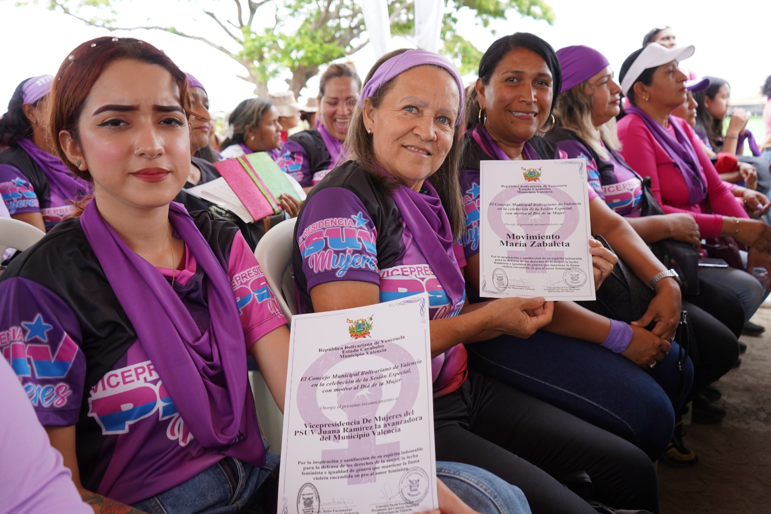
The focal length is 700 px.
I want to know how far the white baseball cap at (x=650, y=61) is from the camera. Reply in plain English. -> The distance between the camera and the white baseball cap at (x=650, y=61) comes out to 2.39 m.
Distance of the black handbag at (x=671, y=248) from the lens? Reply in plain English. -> From where the picture was taken, the black handbag at (x=671, y=248) is about 1.87 m away.
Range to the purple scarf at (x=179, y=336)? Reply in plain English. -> Relative to the camera, the purple scarf at (x=179, y=336) sits at a depth of 1.01 m.
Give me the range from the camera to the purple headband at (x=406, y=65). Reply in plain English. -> Measured from the camera, the purple headband at (x=406, y=65) is 1.34 m away.
